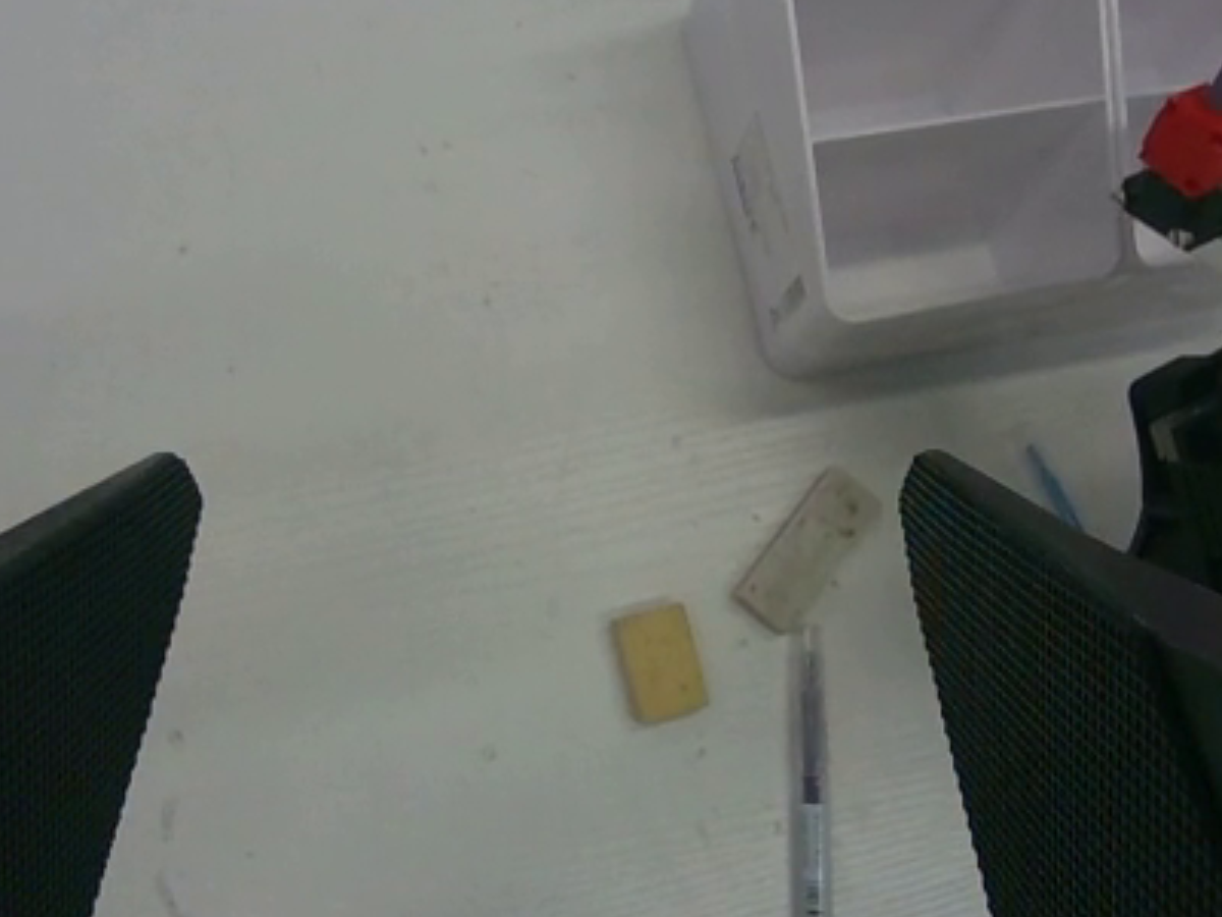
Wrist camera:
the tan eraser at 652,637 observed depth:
36 centimeters
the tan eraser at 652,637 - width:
2 centimeters
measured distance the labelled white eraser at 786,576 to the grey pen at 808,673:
3 centimeters
